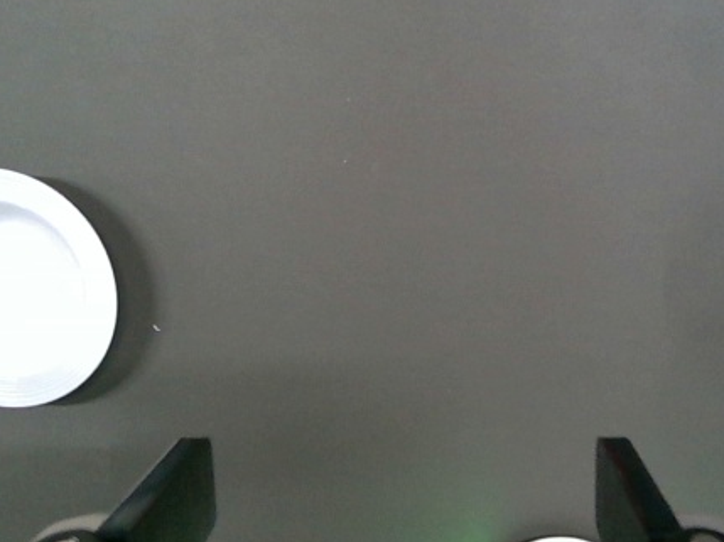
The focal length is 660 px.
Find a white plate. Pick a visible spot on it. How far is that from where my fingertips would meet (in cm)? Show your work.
Where the fingertips would meet: pixel (392, 468), depth ≈ 16.4 cm
White plate: pixel (0, 269), depth ≈ 60.2 cm
Ahead = object depth - fingertip depth = 60.2 - 16.4 = 43.8 cm
Right of the fingertips ≈ -39.4 cm
Down from the fingertips ≈ -2.4 cm
Straight-line distance = √(ahead² + right² + down²) = √(43.8² + (-39.4)² + (-2.4)²) = 59.0 cm
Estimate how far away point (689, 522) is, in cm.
59.7
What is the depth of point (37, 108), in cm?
58.3
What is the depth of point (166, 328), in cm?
61.0
